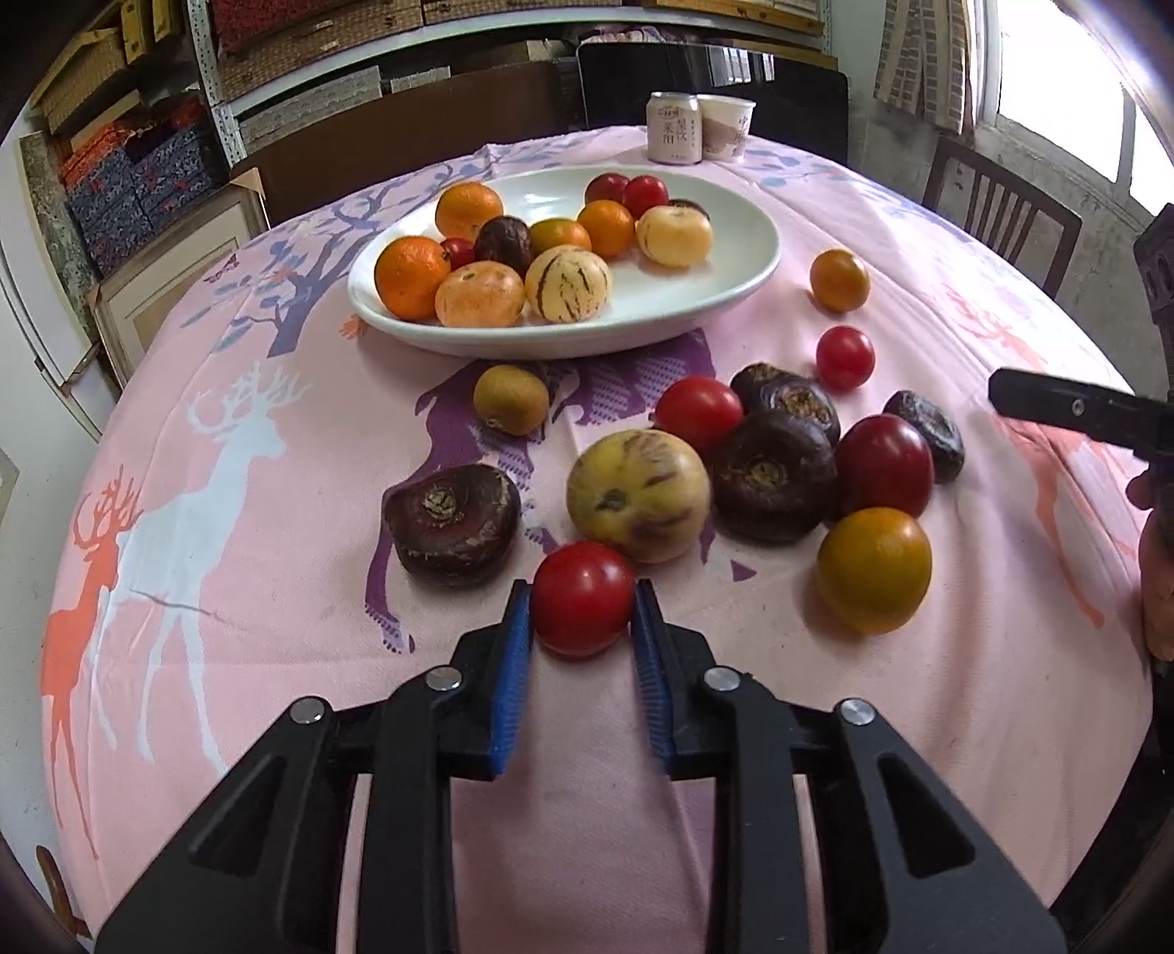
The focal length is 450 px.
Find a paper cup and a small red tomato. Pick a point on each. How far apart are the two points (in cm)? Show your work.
Paper cup: at (727, 127), depth ≈ 38.3 cm
Small red tomato: at (582, 599), depth ≈ 10.9 cm
Gap across the image ≈ 47.5 cm
Depth gap = 38.3 − 10.9 = 27.4 cm
Total distance = √(gap across the image² + depth gap²) = √(47.5² + 27.4²) = 54.8 cm
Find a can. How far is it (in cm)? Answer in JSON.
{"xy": [673, 127], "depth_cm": 37.9}
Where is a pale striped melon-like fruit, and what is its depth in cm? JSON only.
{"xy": [639, 496], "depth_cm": 11.5}
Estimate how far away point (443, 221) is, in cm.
25.7
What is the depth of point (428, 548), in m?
0.125
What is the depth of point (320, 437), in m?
0.187
